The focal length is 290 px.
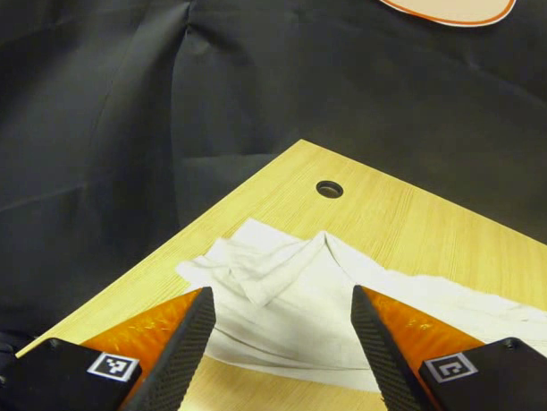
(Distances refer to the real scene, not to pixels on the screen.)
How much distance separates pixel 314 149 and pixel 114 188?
0.196 m

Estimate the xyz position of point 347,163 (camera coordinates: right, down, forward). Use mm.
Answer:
(70, -45, 262)

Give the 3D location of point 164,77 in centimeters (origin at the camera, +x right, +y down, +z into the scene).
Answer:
(-9.0, -11.6, 20.0)

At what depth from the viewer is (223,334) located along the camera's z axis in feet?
0.432

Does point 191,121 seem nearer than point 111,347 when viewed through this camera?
No

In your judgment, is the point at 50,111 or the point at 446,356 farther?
the point at 50,111

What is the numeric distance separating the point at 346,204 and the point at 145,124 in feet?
0.602

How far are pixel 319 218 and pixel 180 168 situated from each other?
0.147m

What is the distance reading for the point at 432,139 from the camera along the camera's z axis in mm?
204

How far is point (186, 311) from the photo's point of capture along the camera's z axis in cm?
11.2

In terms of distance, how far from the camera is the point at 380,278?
0.530 feet

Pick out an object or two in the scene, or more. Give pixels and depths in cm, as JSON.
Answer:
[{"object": "white trousers", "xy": [301, 308], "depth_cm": 14.4}]

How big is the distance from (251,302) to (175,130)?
0.181 m

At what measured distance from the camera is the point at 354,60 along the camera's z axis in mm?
188

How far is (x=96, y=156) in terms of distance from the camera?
205 mm

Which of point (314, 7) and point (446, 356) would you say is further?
point (314, 7)

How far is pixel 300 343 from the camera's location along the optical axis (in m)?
0.132

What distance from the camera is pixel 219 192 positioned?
0.295 m
